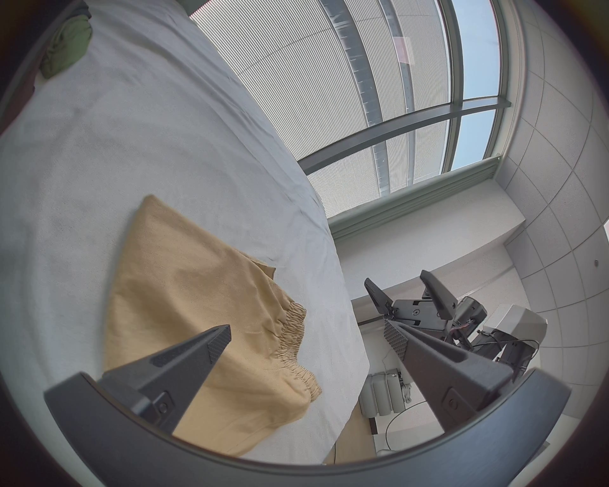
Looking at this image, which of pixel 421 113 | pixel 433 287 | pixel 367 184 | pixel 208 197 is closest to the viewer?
pixel 433 287

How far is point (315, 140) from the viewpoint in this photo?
1.212 meters

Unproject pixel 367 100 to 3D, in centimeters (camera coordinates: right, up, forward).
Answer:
(47.5, 109.4, 95.5)

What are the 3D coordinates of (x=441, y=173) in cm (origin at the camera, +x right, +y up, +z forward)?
(178.5, 92.0, 166.0)

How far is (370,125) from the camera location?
1.149 meters

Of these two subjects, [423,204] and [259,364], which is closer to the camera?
[259,364]

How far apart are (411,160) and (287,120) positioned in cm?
131.8

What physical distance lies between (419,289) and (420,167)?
1.562 metres

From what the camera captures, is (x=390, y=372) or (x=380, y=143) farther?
(x=390, y=372)

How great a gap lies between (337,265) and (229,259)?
35.41 inches

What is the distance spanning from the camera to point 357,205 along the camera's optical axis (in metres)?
1.773

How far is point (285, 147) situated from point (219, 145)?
81.6cm

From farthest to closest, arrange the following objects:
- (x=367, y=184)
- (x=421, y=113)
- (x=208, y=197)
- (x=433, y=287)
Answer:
(x=367, y=184) > (x=421, y=113) > (x=208, y=197) > (x=433, y=287)

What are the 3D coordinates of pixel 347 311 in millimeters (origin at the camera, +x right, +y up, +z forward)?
(217, -345, 788)

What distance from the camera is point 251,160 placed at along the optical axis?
16.03 inches

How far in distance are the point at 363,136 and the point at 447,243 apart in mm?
1535

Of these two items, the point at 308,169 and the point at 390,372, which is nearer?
the point at 308,169

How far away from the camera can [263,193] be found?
1.362 ft

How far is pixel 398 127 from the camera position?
104.9cm

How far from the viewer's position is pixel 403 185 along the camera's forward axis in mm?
1705

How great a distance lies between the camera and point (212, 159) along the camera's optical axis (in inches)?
10.22

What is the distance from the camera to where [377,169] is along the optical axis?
1.461m

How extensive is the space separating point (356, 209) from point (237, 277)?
1738mm
